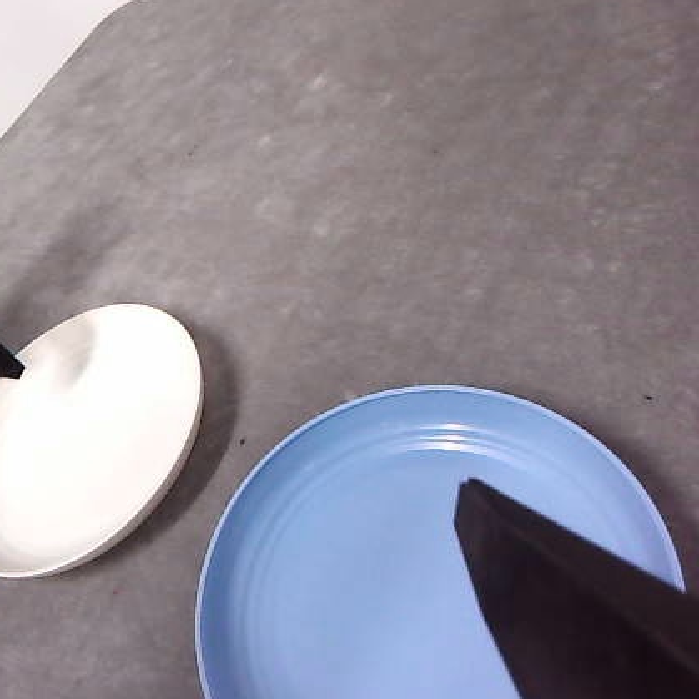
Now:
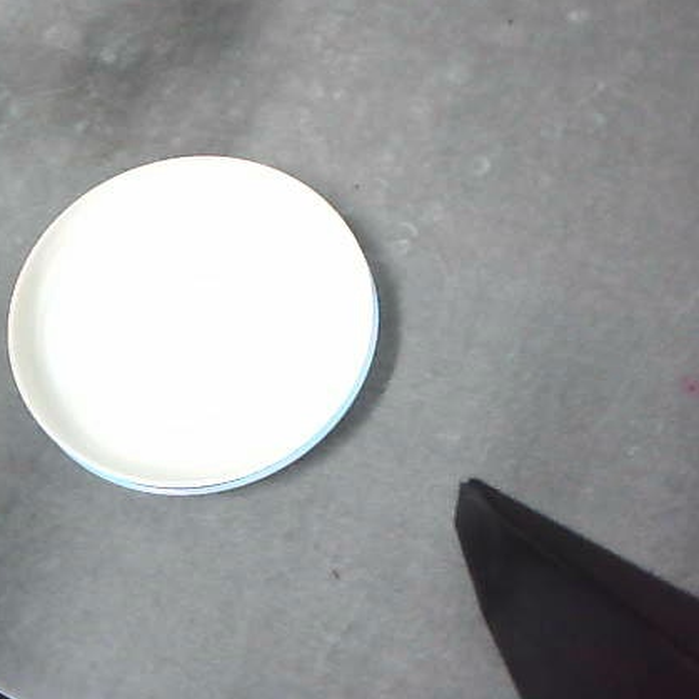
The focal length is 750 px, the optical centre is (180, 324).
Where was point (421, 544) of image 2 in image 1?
out of view
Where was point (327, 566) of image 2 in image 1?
out of view
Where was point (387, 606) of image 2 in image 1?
out of view
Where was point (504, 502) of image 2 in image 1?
on the gripper
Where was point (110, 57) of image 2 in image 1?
[323, 229]
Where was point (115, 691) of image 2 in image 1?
out of view
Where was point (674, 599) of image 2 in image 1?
on the gripper
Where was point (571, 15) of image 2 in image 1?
out of view
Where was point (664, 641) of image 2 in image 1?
on the gripper
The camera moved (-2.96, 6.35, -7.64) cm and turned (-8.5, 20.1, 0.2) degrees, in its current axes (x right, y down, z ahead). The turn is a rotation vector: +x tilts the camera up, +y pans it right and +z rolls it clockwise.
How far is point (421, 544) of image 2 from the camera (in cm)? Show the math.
In image 1: out of view, so can't triangulate
Depth ≈ 35.7 cm
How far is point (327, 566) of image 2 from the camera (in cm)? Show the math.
In image 1: out of view, so can't triangulate
Depth ≈ 36.2 cm
